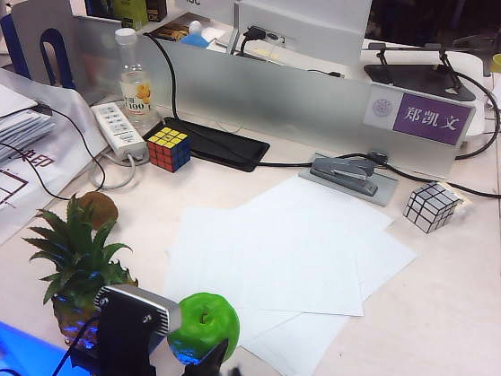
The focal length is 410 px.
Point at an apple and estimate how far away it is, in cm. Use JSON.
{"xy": [205, 326], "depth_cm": 43.2}
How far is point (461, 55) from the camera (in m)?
1.132
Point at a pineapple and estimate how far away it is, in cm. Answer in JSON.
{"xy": [78, 260], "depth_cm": 41.2}
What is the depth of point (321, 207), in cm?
76.4
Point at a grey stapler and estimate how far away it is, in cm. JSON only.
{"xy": [347, 174], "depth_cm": 79.6}
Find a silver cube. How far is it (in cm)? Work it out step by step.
Position in the image: (431, 206)
Opposite edges: (415, 225), (446, 188)
Size in the image = √((446 - 415)² + (225 - 188)²) = 48 px
Actual size ≈ 8.4 cm
Depth = focal length · actual size / size in the image = 410 · 8.4 / 48 = 71.8 cm
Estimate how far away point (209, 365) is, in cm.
38.1
